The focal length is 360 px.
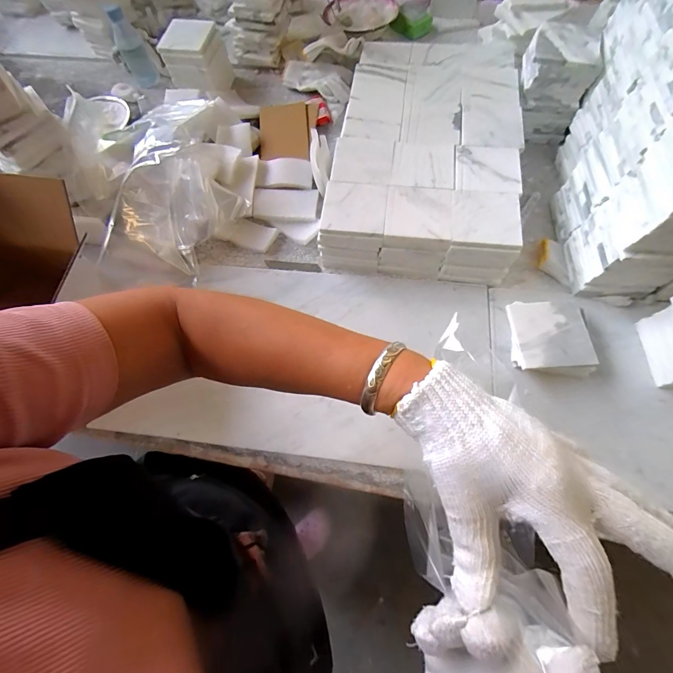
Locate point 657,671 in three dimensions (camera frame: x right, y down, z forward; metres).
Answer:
(0.971, 1.016, 1.189)

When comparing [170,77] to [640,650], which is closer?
[170,77]

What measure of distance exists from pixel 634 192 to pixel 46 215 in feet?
2.591

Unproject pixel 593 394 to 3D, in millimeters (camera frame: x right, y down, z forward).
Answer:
(364, 82, 540)

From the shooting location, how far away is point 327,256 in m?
0.619

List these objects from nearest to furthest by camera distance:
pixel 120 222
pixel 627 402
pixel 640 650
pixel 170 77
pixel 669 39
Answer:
pixel 669 39 < pixel 627 402 < pixel 120 222 < pixel 170 77 < pixel 640 650

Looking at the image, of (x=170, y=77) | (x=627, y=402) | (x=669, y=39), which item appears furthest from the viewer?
(x=170, y=77)

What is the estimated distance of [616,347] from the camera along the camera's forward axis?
1.825 ft

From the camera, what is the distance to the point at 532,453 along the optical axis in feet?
0.694

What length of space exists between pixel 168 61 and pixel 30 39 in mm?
370

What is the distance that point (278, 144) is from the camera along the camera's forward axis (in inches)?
29.17

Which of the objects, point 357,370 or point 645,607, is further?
point 645,607

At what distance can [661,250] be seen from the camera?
0.470 m

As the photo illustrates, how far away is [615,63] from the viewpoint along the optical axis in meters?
0.543

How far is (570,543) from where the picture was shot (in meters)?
0.197

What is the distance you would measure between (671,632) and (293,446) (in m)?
1.512

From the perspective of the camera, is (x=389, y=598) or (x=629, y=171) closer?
(x=629, y=171)

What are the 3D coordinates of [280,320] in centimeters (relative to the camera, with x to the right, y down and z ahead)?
(-4.4, -1.2, 27.9)

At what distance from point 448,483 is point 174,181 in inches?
25.02

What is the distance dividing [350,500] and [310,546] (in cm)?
18.2

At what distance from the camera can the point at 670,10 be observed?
0.435m

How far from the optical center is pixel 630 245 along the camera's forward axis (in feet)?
1.547

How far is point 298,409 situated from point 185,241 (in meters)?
0.349
